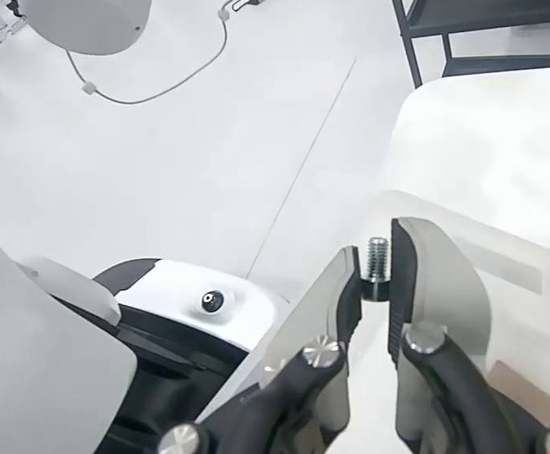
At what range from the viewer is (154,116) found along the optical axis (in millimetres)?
2319

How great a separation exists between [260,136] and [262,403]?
5.985 feet

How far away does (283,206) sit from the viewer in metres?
1.53

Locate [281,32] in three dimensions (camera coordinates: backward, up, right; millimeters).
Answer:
(-2285, 1138, 53)

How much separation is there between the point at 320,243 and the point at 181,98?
4.630 feet

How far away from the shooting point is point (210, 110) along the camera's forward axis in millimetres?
2134

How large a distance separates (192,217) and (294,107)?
694 millimetres

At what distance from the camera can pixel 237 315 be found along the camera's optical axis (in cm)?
79.4

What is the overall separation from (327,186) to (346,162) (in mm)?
126

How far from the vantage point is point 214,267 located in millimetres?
1516

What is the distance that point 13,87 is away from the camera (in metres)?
3.48

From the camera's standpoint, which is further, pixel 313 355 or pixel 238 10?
pixel 238 10

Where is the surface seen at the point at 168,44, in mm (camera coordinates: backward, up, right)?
(-2766, 1228, -685)

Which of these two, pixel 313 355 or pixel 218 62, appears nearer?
pixel 313 355

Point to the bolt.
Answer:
(376, 247)

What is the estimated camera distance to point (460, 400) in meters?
0.06

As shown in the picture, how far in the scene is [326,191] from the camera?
1.48 m

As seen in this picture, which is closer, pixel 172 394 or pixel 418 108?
pixel 418 108
